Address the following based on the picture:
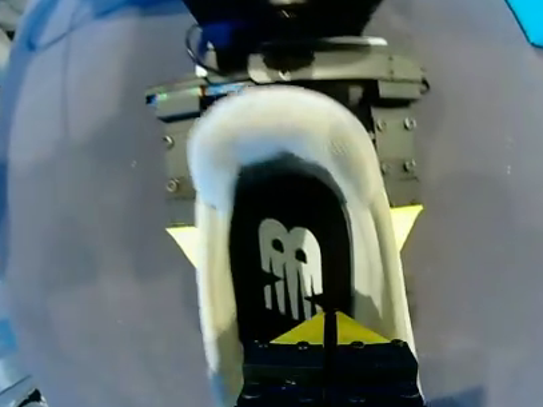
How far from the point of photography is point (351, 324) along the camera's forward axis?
0.315 feet

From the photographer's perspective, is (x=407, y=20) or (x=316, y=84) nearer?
(x=316, y=84)

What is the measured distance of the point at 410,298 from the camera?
15.9 centimetres

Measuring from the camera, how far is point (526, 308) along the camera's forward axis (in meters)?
0.14

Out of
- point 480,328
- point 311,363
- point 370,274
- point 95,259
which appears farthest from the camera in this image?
point 95,259

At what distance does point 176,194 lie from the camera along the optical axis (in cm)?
12.4

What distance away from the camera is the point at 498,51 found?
15.6cm

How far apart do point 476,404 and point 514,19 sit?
1.230 ft

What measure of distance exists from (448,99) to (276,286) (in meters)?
0.17

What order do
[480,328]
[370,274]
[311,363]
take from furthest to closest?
[480,328]
[370,274]
[311,363]

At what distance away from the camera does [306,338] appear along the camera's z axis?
0.296ft

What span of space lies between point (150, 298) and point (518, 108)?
321 millimetres

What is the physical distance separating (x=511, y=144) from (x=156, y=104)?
0.778ft

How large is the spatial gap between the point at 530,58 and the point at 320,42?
0.23 metres

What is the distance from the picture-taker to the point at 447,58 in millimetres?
162

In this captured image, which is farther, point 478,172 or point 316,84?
point 478,172

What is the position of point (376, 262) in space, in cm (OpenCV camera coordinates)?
(3.8, 2.1, 9.5)

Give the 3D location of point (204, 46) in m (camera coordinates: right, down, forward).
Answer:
(-0.056, -0.117, 0.185)

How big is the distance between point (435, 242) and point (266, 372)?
0.462ft

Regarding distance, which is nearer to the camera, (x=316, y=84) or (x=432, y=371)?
(x=316, y=84)

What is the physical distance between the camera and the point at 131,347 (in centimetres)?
18.3

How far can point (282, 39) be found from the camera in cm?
10.0

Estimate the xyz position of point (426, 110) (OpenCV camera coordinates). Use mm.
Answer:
(103, -66, 163)
